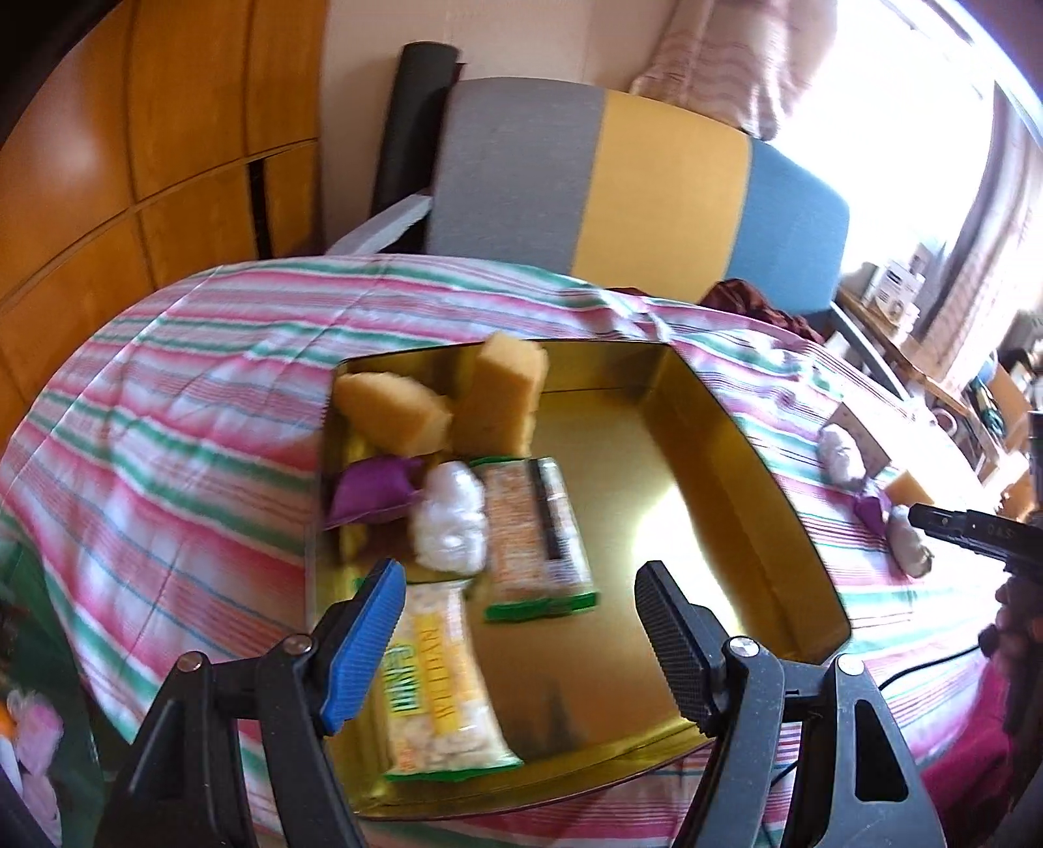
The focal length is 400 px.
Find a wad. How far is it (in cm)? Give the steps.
Pixel: (450, 522)
Opposite edges: (409, 519), (486, 519)
Size in the image = 486 − 409 = 77 px
Actual size ≈ 4.1 cm
Depth = focal length × actual size ÷ size in the image = 400 × 4.1 ÷ 77 = 21.3 cm
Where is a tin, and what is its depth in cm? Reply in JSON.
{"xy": [750, 443], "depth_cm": 24.8}
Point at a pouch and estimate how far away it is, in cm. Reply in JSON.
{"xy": [372, 493], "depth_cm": 21.3}
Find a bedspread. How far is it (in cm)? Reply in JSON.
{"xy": [196, 404], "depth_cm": 28.4}
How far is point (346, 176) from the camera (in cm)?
100.0
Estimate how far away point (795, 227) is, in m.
0.731
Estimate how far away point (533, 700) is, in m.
0.180
